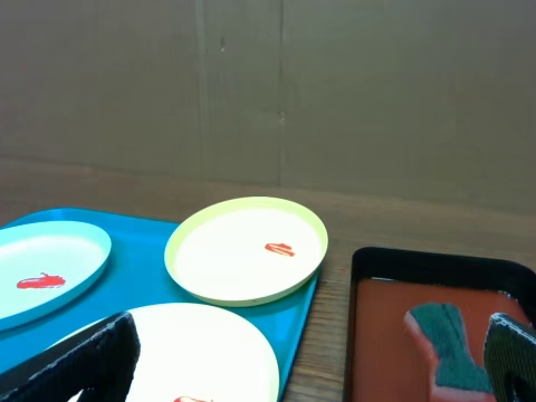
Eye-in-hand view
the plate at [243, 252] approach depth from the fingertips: 11.5 in
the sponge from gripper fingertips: 8.9 in
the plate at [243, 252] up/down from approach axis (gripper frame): 6.5 in down
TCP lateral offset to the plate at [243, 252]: 3.1 in left
